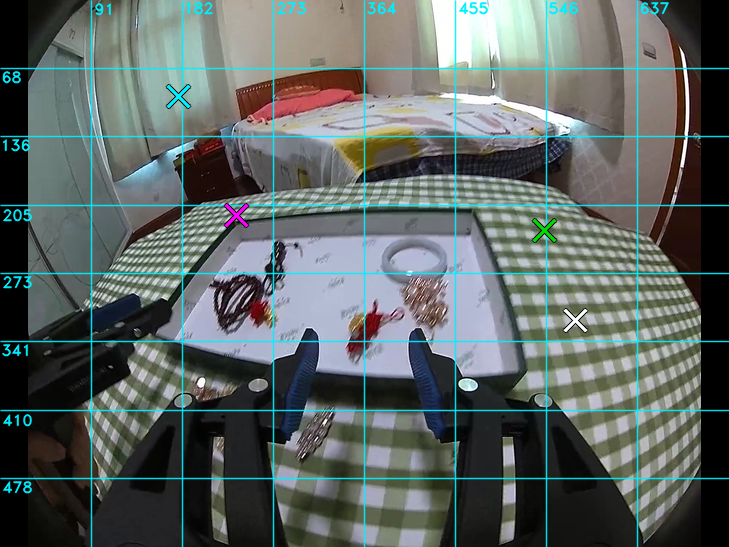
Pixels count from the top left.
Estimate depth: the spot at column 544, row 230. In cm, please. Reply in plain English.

It's roughly 29.7cm from the lens.

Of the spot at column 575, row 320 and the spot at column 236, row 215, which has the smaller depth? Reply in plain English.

The spot at column 575, row 320 is the nearer one.

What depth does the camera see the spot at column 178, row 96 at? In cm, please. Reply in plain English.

About 144.2cm.

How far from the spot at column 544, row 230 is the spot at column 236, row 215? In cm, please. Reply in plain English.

Roughly 51.9cm in a straight line.

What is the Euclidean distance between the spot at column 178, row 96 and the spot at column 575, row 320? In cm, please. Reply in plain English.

It's about 275.1cm.

